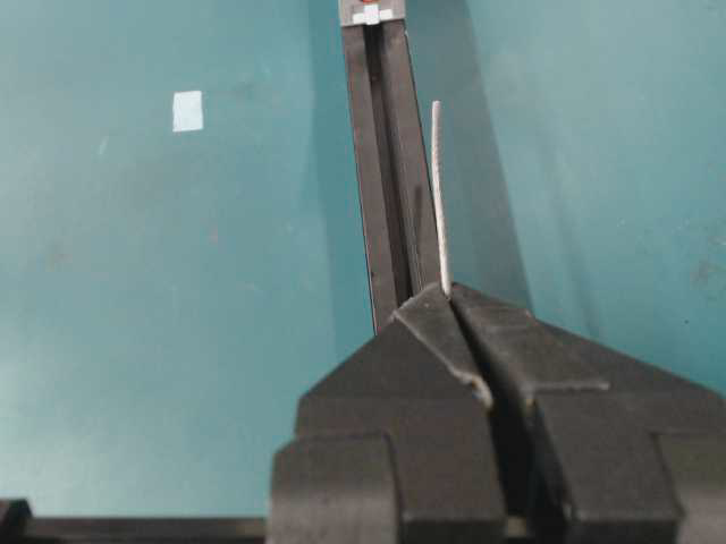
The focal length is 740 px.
Prompt: How far does the point at column 64, row 328 lie from the point of view of this shot? Tell me briefly.
Response: Around 0.232 m.

Prompt: Is the point at column 114, row 95 at less than 0.1 m from the camera? Write 1 for yes and 0 for no.
Response: 0

Prompt: What margin of depth does the point at column 19, row 95 have over the point at column 616, row 402? Tell me briefly.
Response: 0.191 m, approximately.

Prompt: From the camera's point of view, which is nearer: the point at column 44, row 347 or the point at column 435, row 332? Tell me briefly.
Response: the point at column 435, row 332

Prompt: How far from the camera would you say the point at column 473, row 132 is? Tell me briefly.
Response: The camera is 0.252 m from the point at column 473, row 132.

